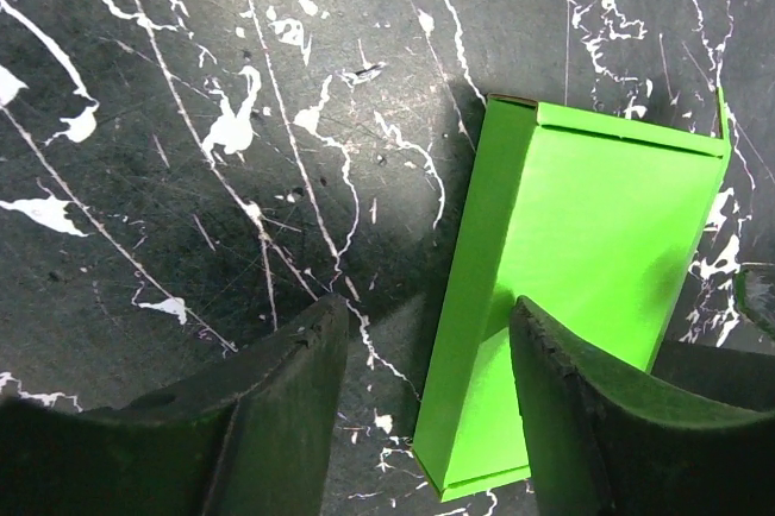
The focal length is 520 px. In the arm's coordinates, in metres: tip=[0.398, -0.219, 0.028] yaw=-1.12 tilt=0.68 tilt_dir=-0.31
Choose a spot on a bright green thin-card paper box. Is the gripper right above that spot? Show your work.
Bright green thin-card paper box: pixel (595, 183)
Going straight down, the gripper lands at: (407, 279)
Error right in the picture: about 0.048 m
Error up in the picture: about 0.030 m
Picture right, in the arm's axes = (cos(yaw), sin(yaw)) = (cos(-1.12), sin(-1.12)) = (0.436, -0.900)
Picture up, in the arm's axes = (-sin(yaw), cos(yaw)) = (0.900, 0.436)
Move = error right * picture right + error up * picture up = 0.048 * (0.436, -0.900) + 0.030 * (0.900, 0.436) = (0.048, -0.030) m
Goal = tip + move = (0.398, -0.219) + (0.048, -0.030) = (0.446, -0.249) m
Length of the move = sqrt(0.048^2 + (-0.030)^2) = 0.057 m
Lined up (within 0.02 m)? 0.057 >= 0.02, so no
